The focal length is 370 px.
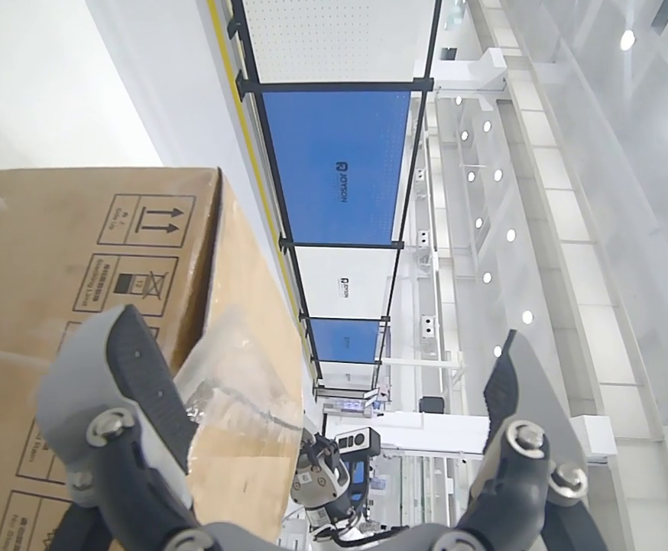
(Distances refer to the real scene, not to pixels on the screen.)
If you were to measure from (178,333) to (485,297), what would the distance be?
7098 millimetres

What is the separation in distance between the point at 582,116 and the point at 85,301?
6.98 meters

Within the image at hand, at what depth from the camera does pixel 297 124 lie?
2.53m

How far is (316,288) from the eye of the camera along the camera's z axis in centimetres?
407.5

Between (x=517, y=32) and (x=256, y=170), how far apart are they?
6.45 meters

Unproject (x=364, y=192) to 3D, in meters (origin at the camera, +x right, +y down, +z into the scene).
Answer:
(0.246, -0.646, 2.975)

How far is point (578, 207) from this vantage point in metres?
5.41

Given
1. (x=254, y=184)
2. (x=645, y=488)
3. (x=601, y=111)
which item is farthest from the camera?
(x=601, y=111)

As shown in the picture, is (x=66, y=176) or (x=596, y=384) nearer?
(x=66, y=176)

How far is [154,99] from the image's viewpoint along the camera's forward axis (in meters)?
1.48

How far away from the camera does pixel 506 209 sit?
21.319 feet

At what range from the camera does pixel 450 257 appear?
707.7cm

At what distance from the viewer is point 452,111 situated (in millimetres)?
7864

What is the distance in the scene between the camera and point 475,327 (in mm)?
6539

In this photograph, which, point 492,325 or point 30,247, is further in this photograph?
point 492,325

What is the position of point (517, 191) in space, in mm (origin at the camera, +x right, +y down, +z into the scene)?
(3072, -1399, 6298)

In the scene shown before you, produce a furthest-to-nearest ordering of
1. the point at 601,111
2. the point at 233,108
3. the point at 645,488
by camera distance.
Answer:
1. the point at 601,111
2. the point at 645,488
3. the point at 233,108

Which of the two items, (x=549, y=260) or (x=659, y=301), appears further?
(x=549, y=260)

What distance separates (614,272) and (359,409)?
171.41 inches

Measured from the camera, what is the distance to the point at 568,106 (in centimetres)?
581.6

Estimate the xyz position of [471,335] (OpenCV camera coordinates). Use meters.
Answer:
(2.466, 1.069, 6.492)

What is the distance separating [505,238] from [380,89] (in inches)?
197.24

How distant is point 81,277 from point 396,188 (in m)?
2.88
